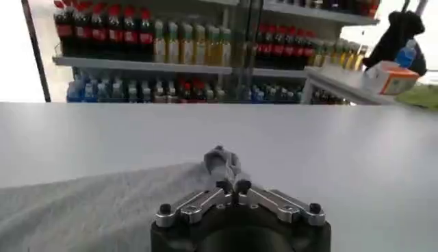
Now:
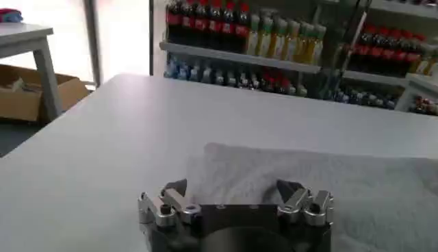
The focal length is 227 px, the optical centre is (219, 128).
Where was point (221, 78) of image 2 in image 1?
[134, 89]
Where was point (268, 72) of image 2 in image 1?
[184, 78]
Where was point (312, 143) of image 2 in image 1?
[173, 155]
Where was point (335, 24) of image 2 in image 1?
[236, 26]
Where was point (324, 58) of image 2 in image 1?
[234, 59]
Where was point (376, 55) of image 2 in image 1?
[279, 52]
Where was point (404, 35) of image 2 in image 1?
[298, 32]
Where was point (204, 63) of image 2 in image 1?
[114, 75]
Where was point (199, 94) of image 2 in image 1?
[56, 117]
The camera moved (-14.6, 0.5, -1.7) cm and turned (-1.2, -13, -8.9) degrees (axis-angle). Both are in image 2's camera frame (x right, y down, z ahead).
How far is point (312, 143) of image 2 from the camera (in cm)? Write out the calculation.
Match in image 1: (173, 155)
Lens distortion: small
Without the rotation = (173, 155) rotated by (1.2, 13, 8.9) degrees = (222, 146)
Parallax in x = 222 - 312 = -90 px
Pixels from centre = 222 - 219 = 3 px
Depth = (focal length * move right - pixels from centre * move ahead) / parallax = (227 * (-14.6) - 3 * (-1.7)) / (-90) = (-3314.2 - (-5.1)) / (-90) = -3309.1 / (-90) = 36.8 cm
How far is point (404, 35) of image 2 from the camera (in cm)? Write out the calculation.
Match in image 1: (298, 32)
Lens distortion: small
Without the rotation = (298, 32) rotated by (1.2, 13, 8.9) degrees = (380, 33)
Parallax in x = 380 - 404 = -24 px
Pixels from centre = 380 - 219 = 161 px
Depth = (focal length * move right - pixels from centre * move ahead) / parallax = (227 * (-14.6) - 161 * (-1.7)) / (-24) = (-3314.2 - (-273.7)) / (-24) = -3040.5 / (-24) = 126.7 cm
